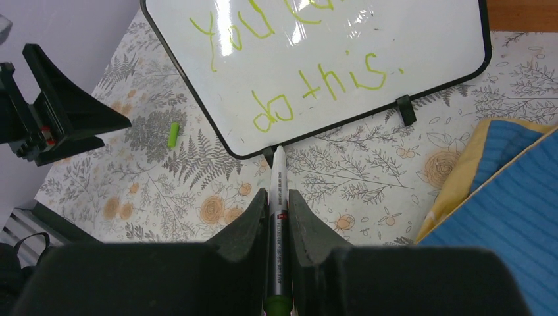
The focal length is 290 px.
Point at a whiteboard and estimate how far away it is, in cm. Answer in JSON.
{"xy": [291, 65], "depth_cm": 29.7}
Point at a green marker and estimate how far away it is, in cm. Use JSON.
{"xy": [173, 136], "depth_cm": 47.0}
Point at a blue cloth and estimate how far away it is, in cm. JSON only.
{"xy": [505, 222], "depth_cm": 23.3}
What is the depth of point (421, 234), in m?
0.26
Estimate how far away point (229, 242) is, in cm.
7.9
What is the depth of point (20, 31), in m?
0.57
